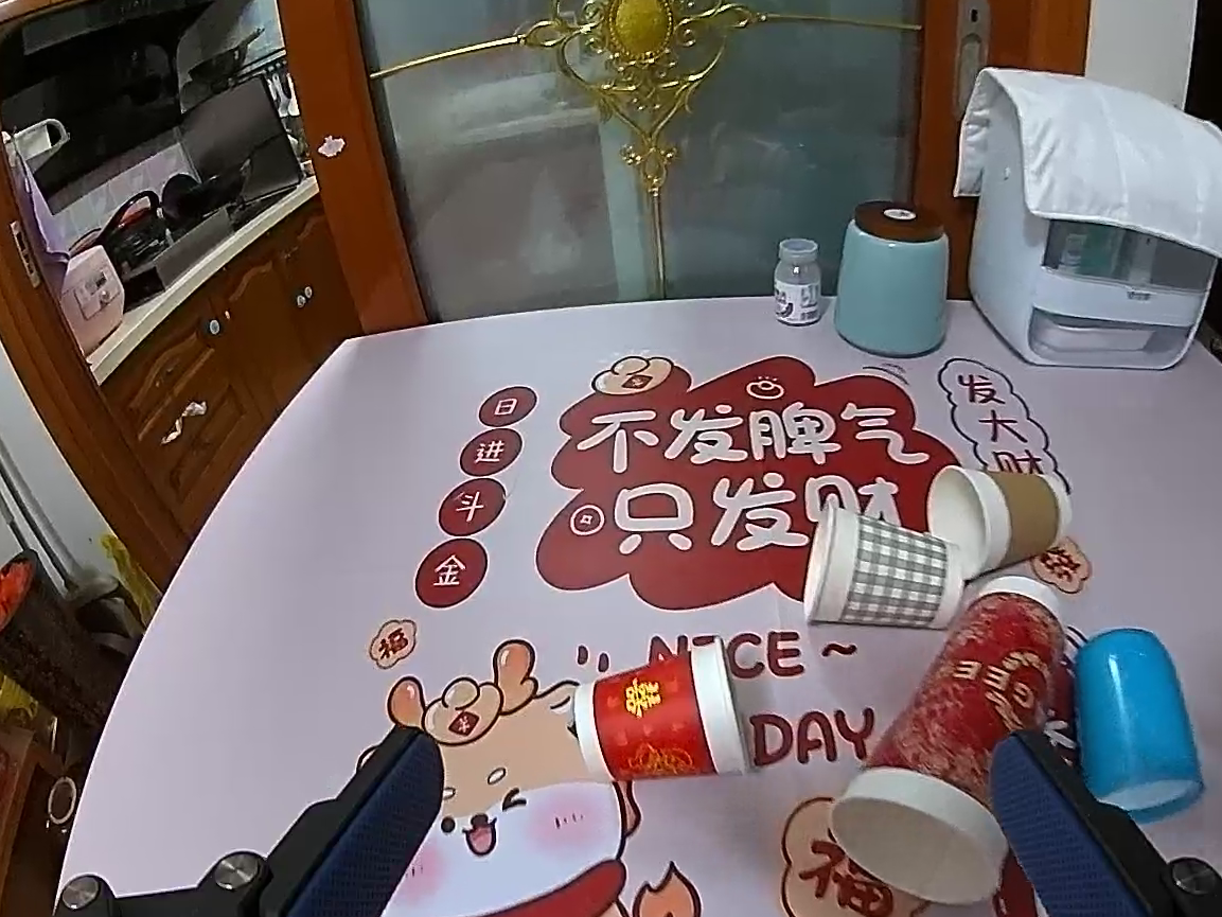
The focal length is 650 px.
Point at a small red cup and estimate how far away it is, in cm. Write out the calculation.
Position in the image: (660, 719)
Edge pixels: (645, 665), (673, 777)
Size in pixels = √((673 − 645)² + (777 − 665)²) = 115 px
Physical size ≈ 5.8 cm
Distance from the camera = focal length × physical size / size in pixels = 650 × 5.8 / 115 = 32.8 cm
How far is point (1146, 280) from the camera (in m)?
0.522
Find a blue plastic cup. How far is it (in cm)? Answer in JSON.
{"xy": [1131, 727], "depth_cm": 27.9}
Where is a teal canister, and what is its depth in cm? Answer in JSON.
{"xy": [889, 282], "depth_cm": 55.8}
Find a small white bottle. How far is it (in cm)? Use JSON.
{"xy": [798, 282], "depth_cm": 63.0}
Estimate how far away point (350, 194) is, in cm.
59.7
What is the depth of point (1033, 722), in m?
0.277
